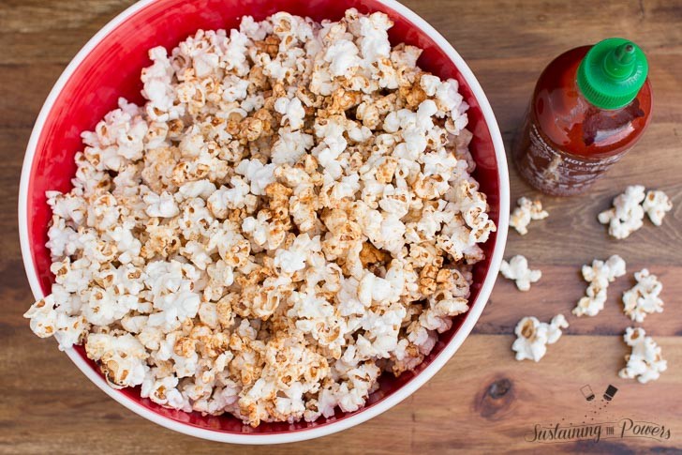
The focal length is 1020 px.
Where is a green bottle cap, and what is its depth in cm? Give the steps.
Position in the image: (613, 73)
Edge pixels: (588, 100), (636, 45)
Size in pixels = √((636 - 588)² + (100 - 45)²) = 73 px
Real size ≈ 3.9 cm
Distance from the camera = focal length · real size / size in pixels = 1020 · 3.9 / 73 = 54.5 cm
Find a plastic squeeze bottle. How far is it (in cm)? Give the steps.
Position in the image: (584, 116)
Edge pixels: (535, 186), (634, 45)
Size in pixels = √((634 - 535)² + (186 - 45)²) = 172 px
Real size ≈ 9.8 cm
Distance from the camera = focal length · real size / size in pixels = 1020 · 9.8 / 172 = 58.1 cm
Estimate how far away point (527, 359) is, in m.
0.653
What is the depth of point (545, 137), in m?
0.600
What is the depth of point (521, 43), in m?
0.669
